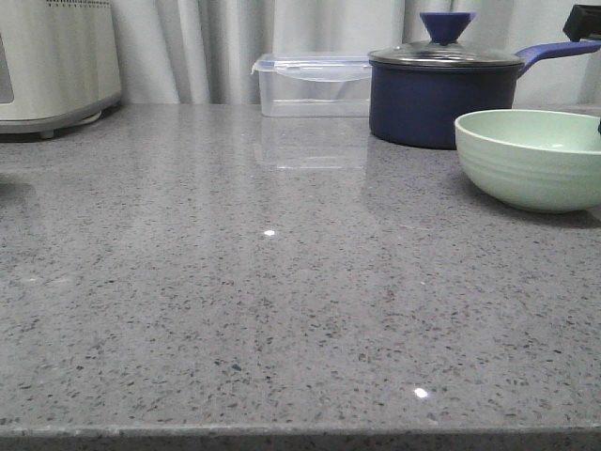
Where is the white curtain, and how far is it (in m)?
(173, 52), 0.788 m
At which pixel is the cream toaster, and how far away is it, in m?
(60, 69), 0.519 m
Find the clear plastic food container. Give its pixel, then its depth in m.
(272, 69), 0.619 m
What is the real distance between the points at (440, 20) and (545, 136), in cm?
18.4
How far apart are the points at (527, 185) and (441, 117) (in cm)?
19.4
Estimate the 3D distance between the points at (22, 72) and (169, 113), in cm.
27.9
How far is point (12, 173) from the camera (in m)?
0.52
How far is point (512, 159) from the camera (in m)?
0.30
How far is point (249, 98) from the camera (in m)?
0.78
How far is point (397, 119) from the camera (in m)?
0.50
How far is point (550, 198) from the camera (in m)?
0.31
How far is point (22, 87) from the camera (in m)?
0.49
